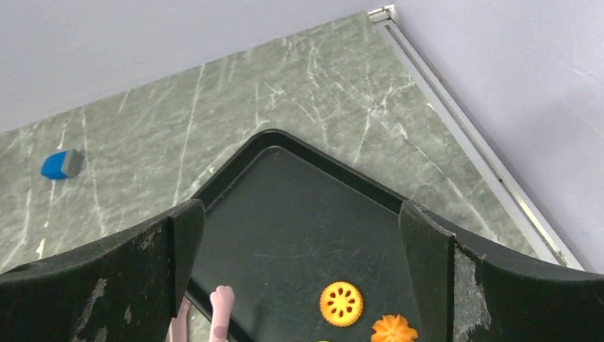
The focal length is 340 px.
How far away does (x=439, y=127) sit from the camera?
46.9cm

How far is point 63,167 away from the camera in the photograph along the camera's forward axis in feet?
1.784

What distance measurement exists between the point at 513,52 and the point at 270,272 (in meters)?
0.380

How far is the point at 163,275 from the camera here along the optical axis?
11.7cm

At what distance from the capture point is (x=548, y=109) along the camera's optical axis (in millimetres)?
352

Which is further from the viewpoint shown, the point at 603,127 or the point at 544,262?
the point at 603,127

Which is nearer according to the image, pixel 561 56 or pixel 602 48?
pixel 602 48

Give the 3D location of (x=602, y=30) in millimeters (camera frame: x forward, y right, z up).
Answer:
(265, 247, 116)

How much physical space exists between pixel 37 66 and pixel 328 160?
1.720 feet

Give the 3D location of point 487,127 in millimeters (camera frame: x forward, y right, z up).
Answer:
(472, 265, 61)

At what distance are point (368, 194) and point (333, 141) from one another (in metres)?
0.103

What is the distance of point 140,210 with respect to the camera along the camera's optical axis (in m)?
0.494

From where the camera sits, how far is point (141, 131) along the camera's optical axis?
58.3 centimetres

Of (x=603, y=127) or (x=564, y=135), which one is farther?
(x=564, y=135)

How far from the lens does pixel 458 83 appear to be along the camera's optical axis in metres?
0.508

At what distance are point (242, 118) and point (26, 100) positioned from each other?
41.0 cm

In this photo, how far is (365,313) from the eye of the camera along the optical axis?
0.362 m
